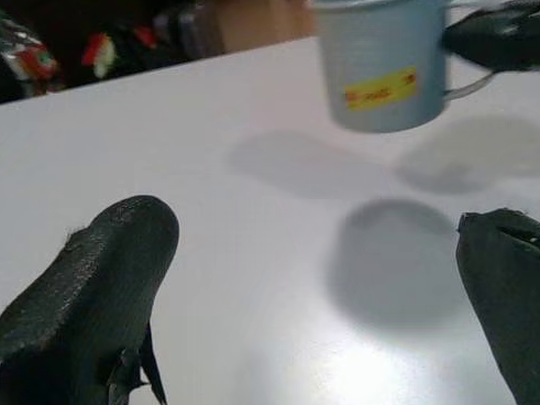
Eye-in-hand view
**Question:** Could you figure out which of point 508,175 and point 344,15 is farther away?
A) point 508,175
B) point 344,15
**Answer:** A

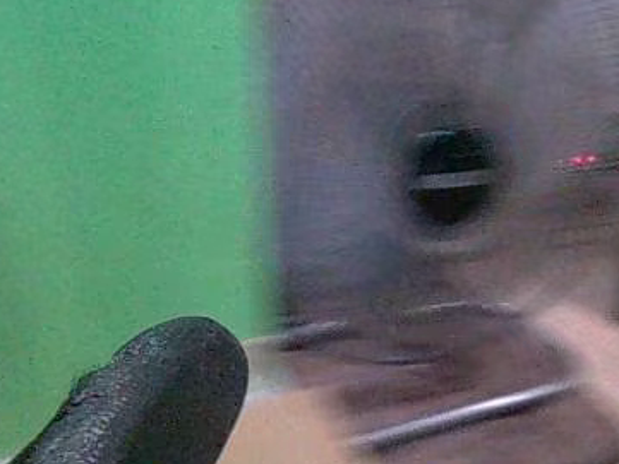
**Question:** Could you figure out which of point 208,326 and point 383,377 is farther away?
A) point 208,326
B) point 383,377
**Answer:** B

